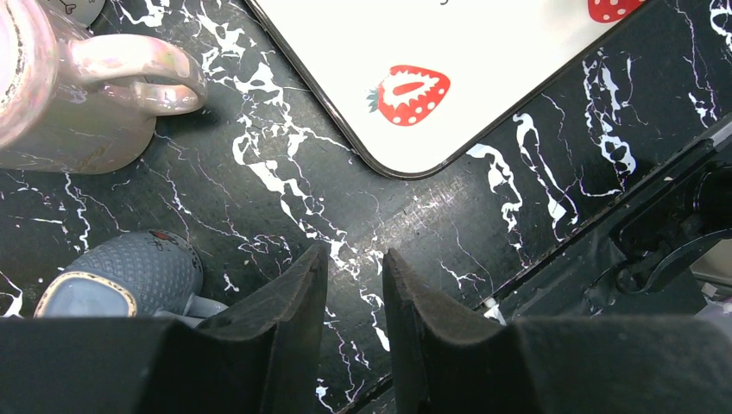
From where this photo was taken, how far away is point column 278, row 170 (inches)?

10.8

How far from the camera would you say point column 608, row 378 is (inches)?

1.2

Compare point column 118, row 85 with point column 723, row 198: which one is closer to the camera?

point column 118, row 85

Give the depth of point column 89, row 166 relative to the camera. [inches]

8.7

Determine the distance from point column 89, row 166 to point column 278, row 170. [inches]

4.5

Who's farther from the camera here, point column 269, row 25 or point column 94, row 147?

point column 269, row 25

